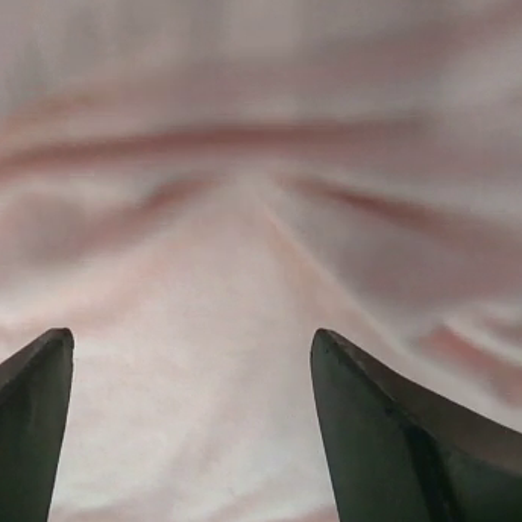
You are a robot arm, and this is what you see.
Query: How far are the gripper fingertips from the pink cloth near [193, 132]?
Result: About 58 mm from the pink cloth near [193, 132].
